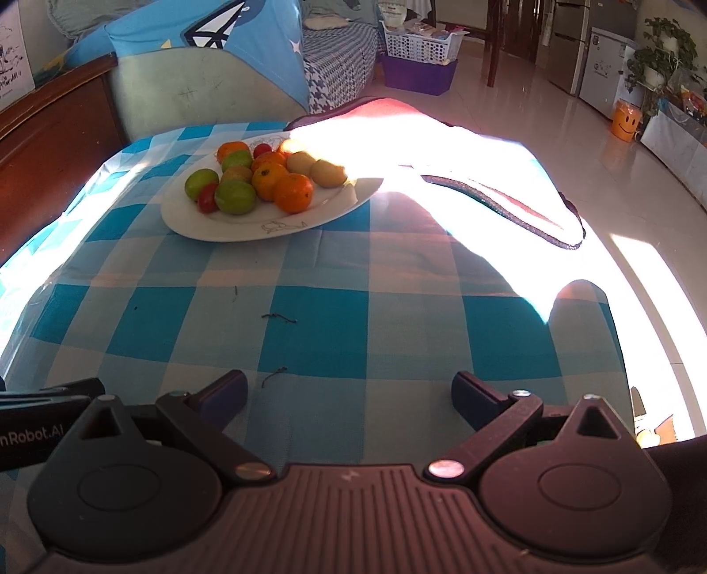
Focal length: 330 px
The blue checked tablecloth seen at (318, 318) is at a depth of 18.5 cm.
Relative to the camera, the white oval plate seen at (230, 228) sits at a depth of 22.4 cm.
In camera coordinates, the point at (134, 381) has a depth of 16.0 cm.
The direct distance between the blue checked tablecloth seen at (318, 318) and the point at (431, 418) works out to 8.2 cm.
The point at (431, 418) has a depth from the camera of 14.8 cm.
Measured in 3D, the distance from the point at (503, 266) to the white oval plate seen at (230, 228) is 19.6 cm.
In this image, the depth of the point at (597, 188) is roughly 96.6 cm.
